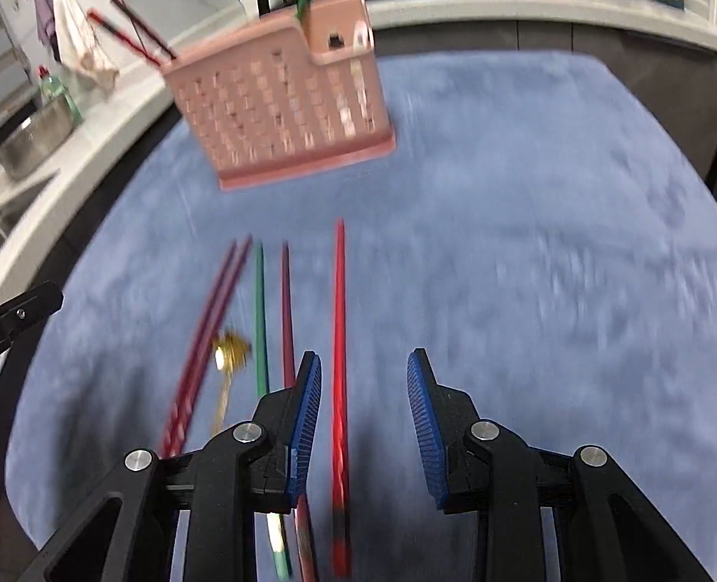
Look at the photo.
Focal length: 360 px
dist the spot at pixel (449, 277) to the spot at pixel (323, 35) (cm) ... 24.4
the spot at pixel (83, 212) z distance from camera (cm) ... 43.0
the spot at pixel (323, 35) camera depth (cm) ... 27.3
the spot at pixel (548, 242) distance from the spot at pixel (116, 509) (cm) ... 26.1
